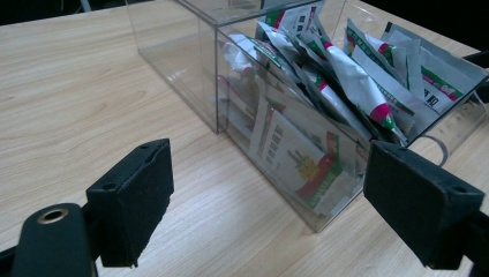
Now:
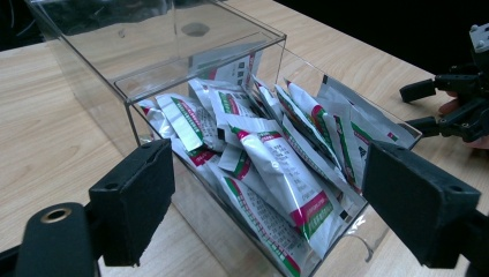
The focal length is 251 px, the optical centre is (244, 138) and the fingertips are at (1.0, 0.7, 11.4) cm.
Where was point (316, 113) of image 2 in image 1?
[383, 49]
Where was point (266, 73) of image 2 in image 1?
[326, 24]
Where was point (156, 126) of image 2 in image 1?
[230, 58]
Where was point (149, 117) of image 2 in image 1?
[224, 50]
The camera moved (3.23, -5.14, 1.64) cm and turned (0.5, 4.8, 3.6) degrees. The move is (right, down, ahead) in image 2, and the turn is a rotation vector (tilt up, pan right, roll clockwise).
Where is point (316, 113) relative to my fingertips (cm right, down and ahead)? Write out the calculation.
In image 1: (383, 49)
Lens distortion: small
Corrected for the turn = (383, 49) rotated by (-0.5, -4.8, -3.6) degrees = (351, 47)
Disparity in y = 47 - 113 = -66 px
Pixels from centre = 47 - 138 = -91 px
Depth = (focal length * move down - pixels from centre * move ahead) / disparity = (251 * (-5.14) - (-91) * 1.64) / (-66) = (-1290.14 - (-149.24)) / (-66) = -1140.9 / (-66) = 17.3 cm
Right of the camera = (x - centre x) * depth / focal length = (316 - 244) * 17.3 / 251 = 5.0 cm
Down from the camera = (y - centre y) * depth / focal length = (113 - 138) * 17.3 / 251 = -1.7 cm
Offset = (right, down, depth) - fingertips = (5.0, -1.7, 17.3) - (1.0, 0.7, 11.4) = (4.0, -2.4, 5.9) cm
Between the fingers? no
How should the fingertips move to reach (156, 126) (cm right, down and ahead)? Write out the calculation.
In image 1: (230, 58)
Lens distortion: small
Corrected for the turn = (230, 58) rotated by (-0.5, -4.8, -3.6) degrees = (204, 61)
Disparity in y = 61 - 126 = -65 px
Pixels from centre = 61 - 138 = -77 px
Depth = (focal length * move down - pixels from centre * move ahead) / disparity = (251 * (-5.14) - (-77) * 1.64) / (-65) = (-1290.14 - (-126.28)) / (-65) = -1163.86 / (-65) = 17.9 cm
Right of the camera = (x - centre x) * depth / focal length = (156 - 244) * 17.9 / 251 = -6.3 cm
Down from the camera = (y - centre y) * depth / focal length = (126 - 138) * 17.9 / 251 = -0.9 cm
Offset = (right, down, depth) - fingertips = (-6.3, -0.9, 17.9) - (1.0, 0.7, 11.4) = (-7.3, -1.6, 6.5) cm
Between the fingers? no
